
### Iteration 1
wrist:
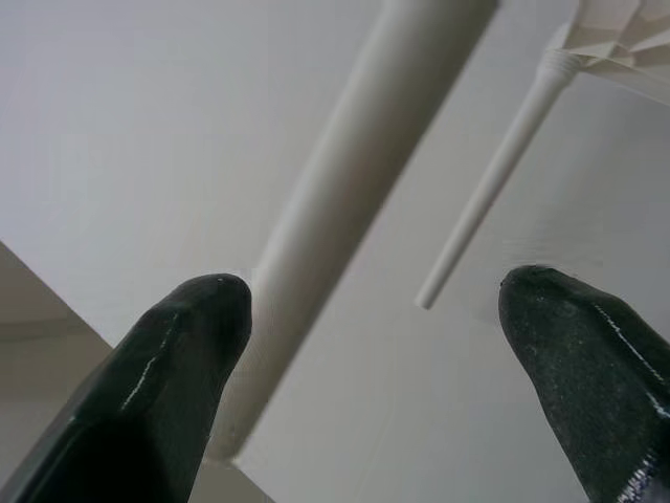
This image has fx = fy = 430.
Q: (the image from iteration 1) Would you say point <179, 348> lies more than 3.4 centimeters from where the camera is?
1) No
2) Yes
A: 2
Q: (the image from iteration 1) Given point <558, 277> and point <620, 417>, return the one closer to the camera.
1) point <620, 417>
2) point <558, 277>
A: 1

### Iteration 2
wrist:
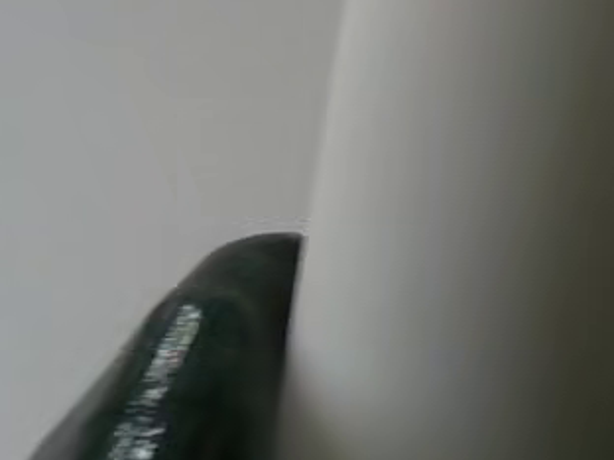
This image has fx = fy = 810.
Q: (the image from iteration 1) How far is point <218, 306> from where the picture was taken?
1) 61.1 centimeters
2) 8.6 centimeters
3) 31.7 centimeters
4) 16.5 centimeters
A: 2
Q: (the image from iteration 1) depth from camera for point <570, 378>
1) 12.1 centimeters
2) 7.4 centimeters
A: 2

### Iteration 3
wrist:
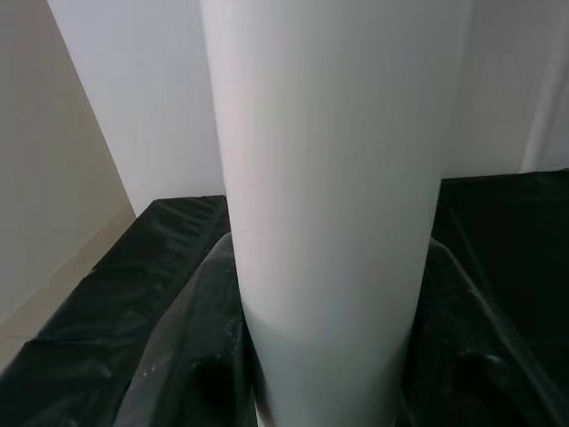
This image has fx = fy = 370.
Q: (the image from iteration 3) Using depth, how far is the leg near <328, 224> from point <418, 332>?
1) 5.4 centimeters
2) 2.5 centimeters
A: 2
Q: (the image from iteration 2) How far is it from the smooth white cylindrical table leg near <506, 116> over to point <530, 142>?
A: 0.3 centimeters
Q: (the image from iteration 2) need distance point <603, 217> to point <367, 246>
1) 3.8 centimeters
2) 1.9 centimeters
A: 2
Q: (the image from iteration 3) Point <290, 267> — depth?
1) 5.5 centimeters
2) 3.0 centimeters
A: 1
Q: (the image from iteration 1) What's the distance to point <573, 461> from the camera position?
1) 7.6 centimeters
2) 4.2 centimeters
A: 1
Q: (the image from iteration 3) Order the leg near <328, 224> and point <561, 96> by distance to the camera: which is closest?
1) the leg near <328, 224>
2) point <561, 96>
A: 1
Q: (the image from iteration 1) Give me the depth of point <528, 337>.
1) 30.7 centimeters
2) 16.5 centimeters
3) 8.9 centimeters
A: 3
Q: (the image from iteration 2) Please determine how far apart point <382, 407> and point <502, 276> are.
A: 1.4 centimeters
